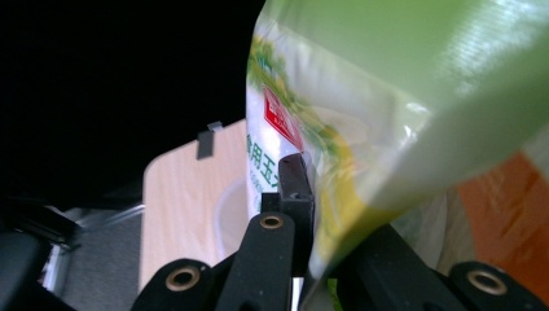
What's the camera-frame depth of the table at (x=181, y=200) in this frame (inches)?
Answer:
12.3in
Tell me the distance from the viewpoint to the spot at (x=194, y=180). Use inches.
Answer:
12.8in
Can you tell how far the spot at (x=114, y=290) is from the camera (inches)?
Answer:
39.6in
